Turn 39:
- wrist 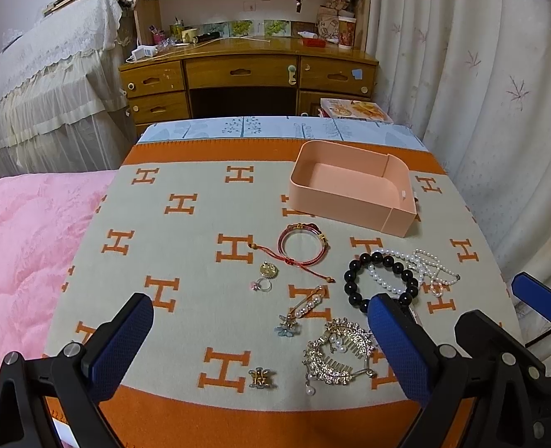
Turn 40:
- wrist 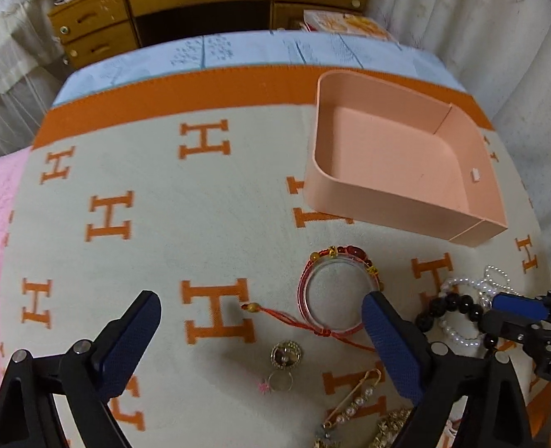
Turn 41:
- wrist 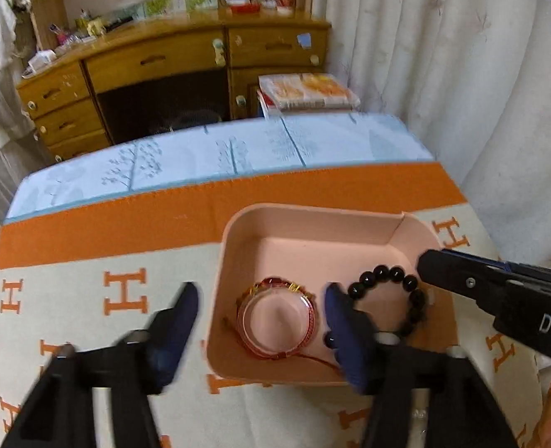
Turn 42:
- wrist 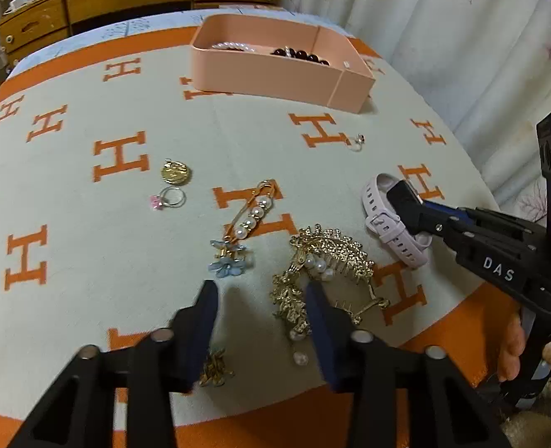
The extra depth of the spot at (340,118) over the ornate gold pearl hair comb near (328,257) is 7 cm.
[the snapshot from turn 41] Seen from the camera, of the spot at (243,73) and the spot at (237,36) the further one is the spot at (243,73).
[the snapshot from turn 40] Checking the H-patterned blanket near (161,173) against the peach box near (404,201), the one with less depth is the peach box.
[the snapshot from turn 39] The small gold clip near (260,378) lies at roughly 21 cm from the camera.
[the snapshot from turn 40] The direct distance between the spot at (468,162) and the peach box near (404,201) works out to 14 cm.
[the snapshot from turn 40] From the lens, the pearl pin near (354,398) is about 14 cm away.
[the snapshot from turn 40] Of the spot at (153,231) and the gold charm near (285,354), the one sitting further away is the spot at (153,231).
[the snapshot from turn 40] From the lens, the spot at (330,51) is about 29 cm away.
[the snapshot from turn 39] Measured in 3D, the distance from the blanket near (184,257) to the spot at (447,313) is 34 cm.
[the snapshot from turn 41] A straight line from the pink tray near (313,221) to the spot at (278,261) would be 5 cm long.
